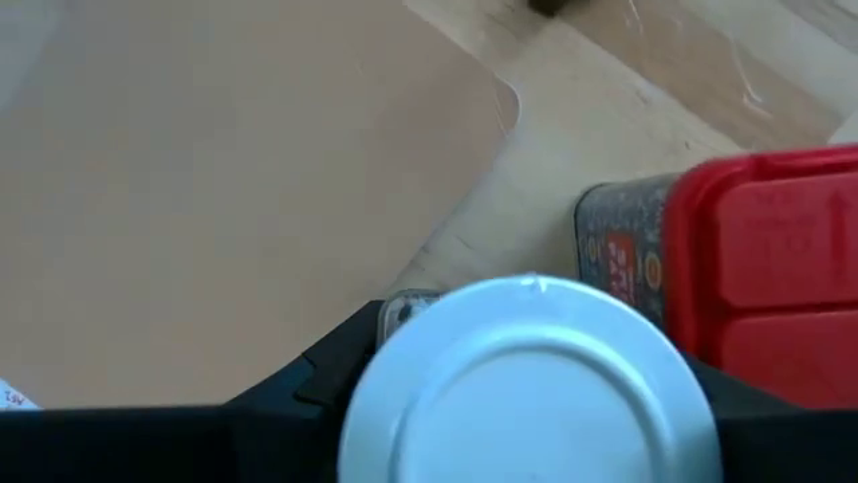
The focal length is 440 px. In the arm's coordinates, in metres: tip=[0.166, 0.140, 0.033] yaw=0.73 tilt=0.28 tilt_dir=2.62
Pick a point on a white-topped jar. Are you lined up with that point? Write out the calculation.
White-topped jar: at (535, 380)
Where the gripper would land: (479, 318)
Error right in the image: about 0.007 m
Error up in the image: about 0.007 m, ignoring height (the point only appears below the landing spot because of the viewpoint)
Image right, in the arm's axes = (cos(yaw), sin(yaw)) = (cos(0.73), sin(0.73)) = (0.745, 0.667)
Image up, in the arm's axes = (-sin(yaw), cos(yaw)) = (-0.667, 0.745)
Move = error right * image right + error up * image up = 0.007 * (0.745, 0.667) + 0.007 * (-0.667, 0.745) = (0.001, 0.010) m
New position = tip + move = (0.166, 0.140) + (0.001, 0.010) = (0.167, 0.150) m
Distance to move = sqrt(0.001^2 + 0.010^2) = 0.010 m
Lined up (within 0.02 m)? 0.010 < 0.02, so yes
